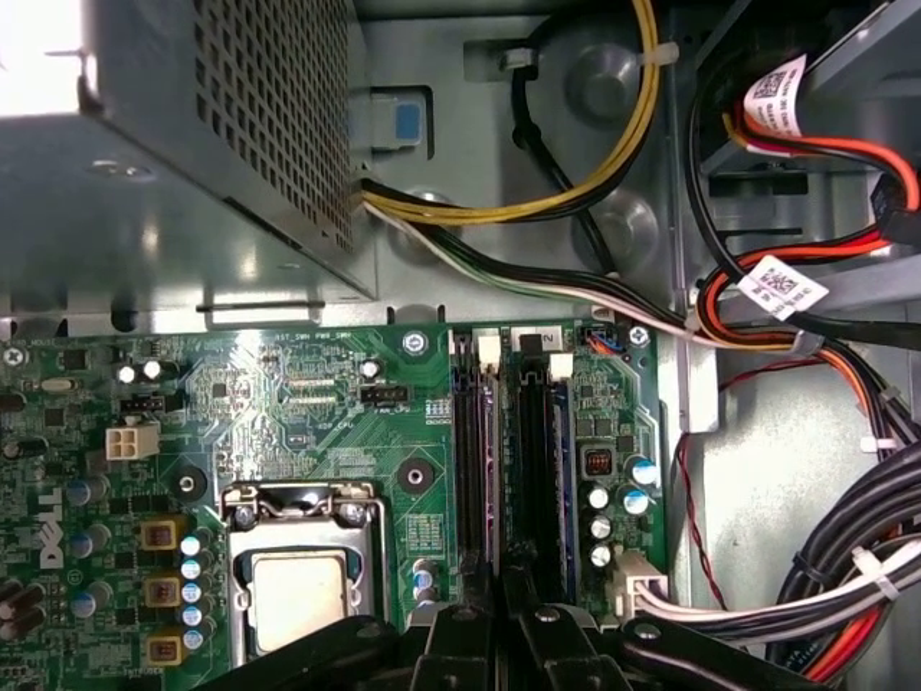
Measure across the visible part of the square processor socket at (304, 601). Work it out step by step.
Physical span ≈ 3.0 cm
Edges: (253, 604), (348, 600)
Apparent span = √((348 - 253)² + (604 - 600)²) = 95 px
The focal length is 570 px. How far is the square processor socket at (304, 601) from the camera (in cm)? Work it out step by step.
Distance from the camera = focal length · physical span / apparent span = 570 · 3.0 / 95 = 18.0 cm
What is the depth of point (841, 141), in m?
0.120
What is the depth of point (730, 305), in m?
0.160
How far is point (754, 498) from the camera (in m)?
0.199
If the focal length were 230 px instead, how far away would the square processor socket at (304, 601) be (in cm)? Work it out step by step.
Distance from the camera = focal length · physical span / apparent span = 230 · 3.0 / 95 = 7.3 cm
